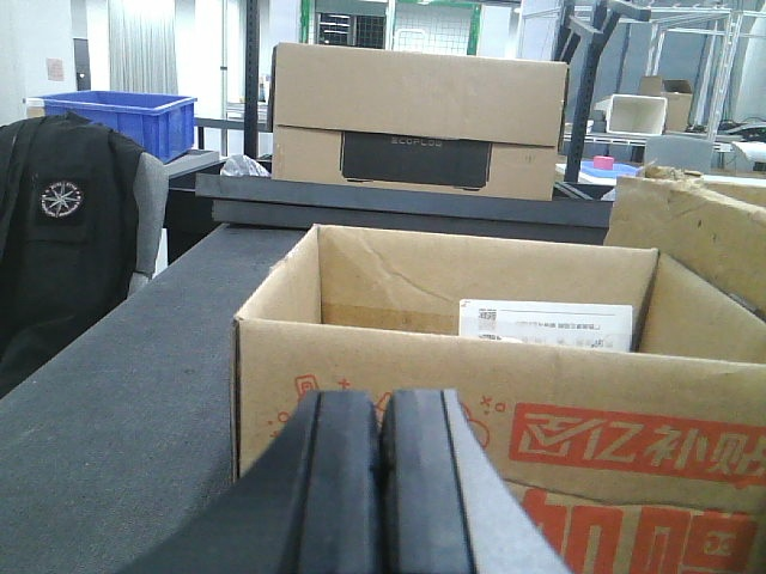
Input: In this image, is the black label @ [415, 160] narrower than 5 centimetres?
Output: no
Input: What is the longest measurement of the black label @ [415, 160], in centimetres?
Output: 24.3 centimetres
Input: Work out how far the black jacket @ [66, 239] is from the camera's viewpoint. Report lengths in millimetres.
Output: 1085 millimetres
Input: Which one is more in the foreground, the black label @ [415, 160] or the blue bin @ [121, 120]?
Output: the black label
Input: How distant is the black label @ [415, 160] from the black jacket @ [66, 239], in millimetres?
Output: 649 millimetres
